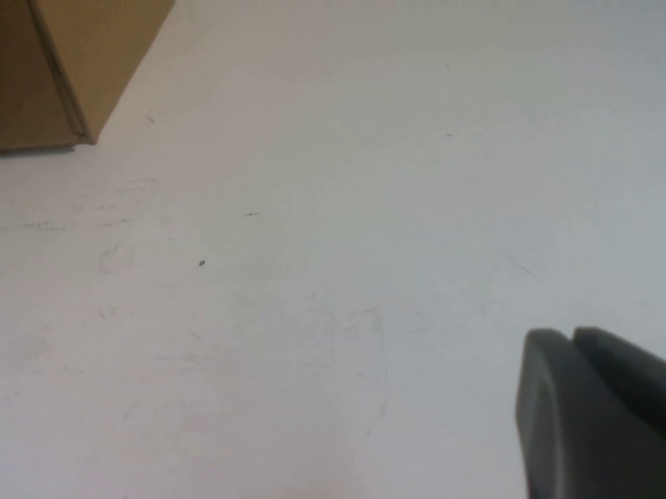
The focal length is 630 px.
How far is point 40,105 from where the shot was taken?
454 mm

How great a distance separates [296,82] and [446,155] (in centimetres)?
16.9

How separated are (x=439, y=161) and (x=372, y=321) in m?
0.148

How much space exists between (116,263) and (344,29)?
348 millimetres

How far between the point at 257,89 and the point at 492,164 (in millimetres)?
217

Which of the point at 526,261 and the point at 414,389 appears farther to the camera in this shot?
the point at 526,261

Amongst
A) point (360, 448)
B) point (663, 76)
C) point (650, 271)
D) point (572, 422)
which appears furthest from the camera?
point (663, 76)

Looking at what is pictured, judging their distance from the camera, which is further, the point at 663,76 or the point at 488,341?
the point at 663,76

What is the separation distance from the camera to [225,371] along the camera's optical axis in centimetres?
30.0

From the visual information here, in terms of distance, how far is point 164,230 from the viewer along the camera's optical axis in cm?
39.0

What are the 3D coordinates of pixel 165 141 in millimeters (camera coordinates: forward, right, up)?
(474, -119, 86)

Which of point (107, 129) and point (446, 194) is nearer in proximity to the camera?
point (446, 194)

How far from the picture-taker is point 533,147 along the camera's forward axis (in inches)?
16.36

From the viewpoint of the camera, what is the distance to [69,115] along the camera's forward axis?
1.510 feet

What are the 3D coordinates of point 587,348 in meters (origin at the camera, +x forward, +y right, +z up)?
(0.099, 0.041, -0.014)

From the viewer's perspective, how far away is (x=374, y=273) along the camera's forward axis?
339 millimetres

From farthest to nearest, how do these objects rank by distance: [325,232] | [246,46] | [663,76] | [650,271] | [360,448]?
[246,46] → [663,76] → [325,232] → [650,271] → [360,448]

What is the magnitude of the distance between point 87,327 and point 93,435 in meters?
0.070

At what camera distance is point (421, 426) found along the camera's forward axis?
10.44 inches

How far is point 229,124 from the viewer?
0.483 m

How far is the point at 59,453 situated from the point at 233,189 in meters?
0.199

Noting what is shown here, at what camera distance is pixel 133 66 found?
56.6 centimetres

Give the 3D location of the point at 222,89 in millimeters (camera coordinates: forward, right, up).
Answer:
(531, -86, 141)
